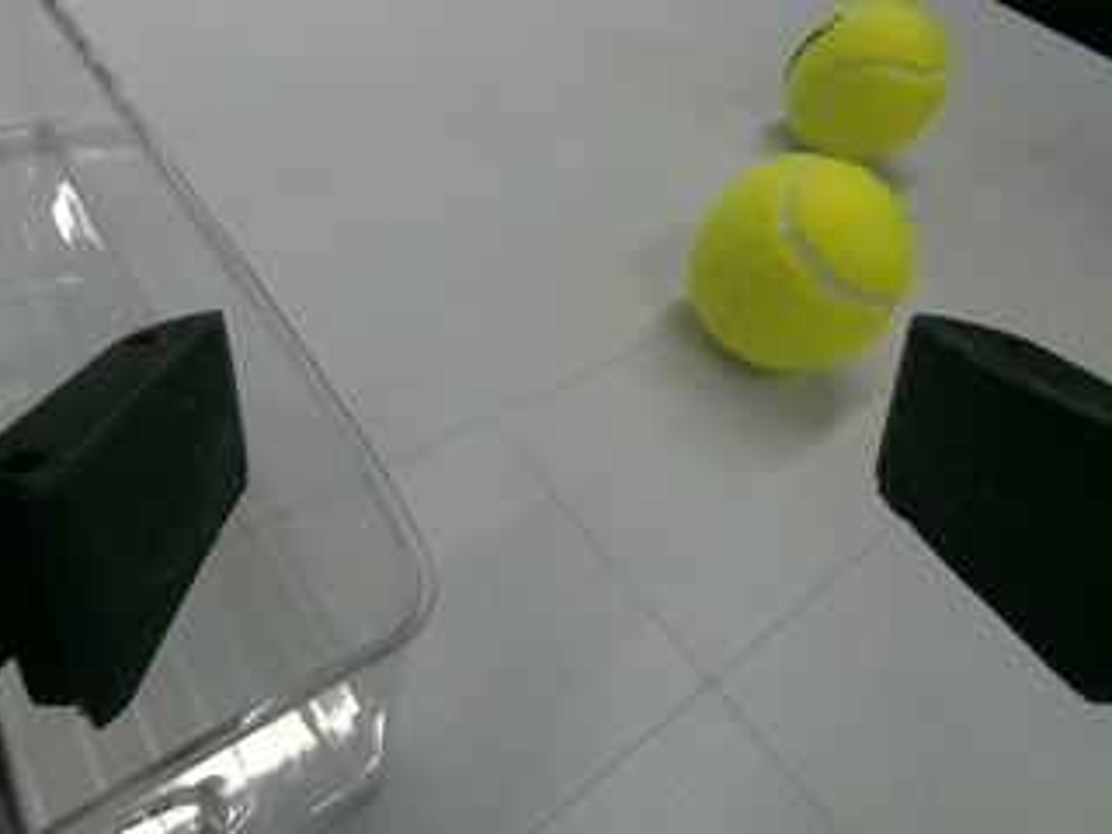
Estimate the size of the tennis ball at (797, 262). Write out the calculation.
Physical size ≈ 6.1 cm
Edges: (689, 262), (908, 262)
Apparent size = 908 - 689 = 219 px
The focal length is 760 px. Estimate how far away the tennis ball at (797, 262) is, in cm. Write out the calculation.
Depth = focal length · physical size / apparent size = 760 · 6.1 / 219 = 21.2 cm
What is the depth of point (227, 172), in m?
0.266
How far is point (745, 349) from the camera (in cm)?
23.2
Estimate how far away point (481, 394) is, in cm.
22.2
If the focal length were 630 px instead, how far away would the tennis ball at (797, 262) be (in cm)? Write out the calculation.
Depth = focal length · physical size / apparent size = 630 · 6.1 / 219 = 17.5 cm
